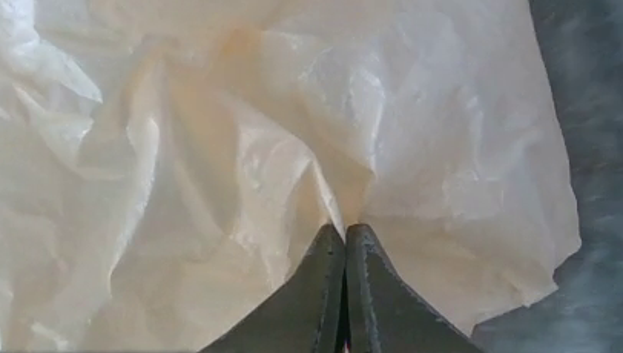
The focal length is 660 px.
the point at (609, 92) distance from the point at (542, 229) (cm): 4
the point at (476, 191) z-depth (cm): 15
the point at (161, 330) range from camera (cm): 17
